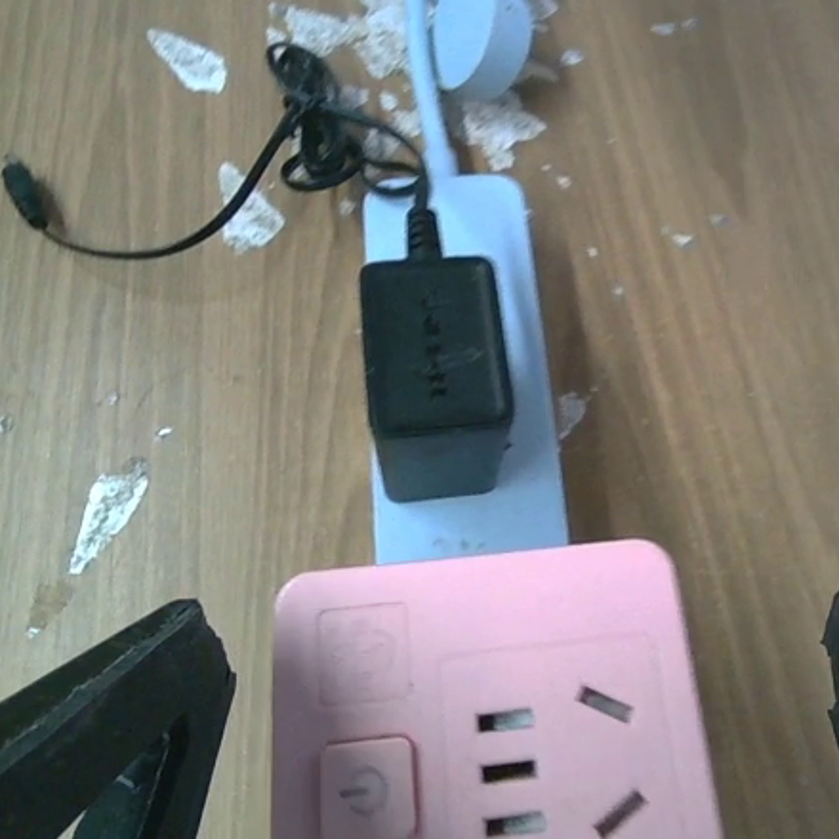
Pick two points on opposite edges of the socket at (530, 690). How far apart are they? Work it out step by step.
Physical size ≈ 5.8 cm
Endpoints: (275, 690), (695, 690)
Apparent size = 695 - 275 = 420 px
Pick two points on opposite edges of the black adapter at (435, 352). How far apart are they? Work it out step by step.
Physical size ≈ 2.5 cm
Endpoints: (364, 361), (505, 345)
Apparent size = sqrt((505 - 364)^2 + (361 - 345)^2) = 142 px
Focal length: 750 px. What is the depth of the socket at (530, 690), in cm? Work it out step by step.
Distance = focal length * physical size / apparent size = 750 * 5.8 / 420 = 10.4 cm
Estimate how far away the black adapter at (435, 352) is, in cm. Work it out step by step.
Distance = focal length * physical size / apparent size = 750 * 2.5 / 142 = 13.2 cm
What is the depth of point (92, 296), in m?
0.214
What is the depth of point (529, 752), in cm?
9.9
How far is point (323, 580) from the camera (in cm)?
10.7
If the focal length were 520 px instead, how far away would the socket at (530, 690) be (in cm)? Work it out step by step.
Distance = focal length * physical size / apparent size = 520 * 5.8 / 420 = 7.2 cm
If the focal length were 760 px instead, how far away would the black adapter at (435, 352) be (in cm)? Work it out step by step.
Distance = focal length * physical size / apparent size = 760 * 2.5 / 142 = 13.4 cm
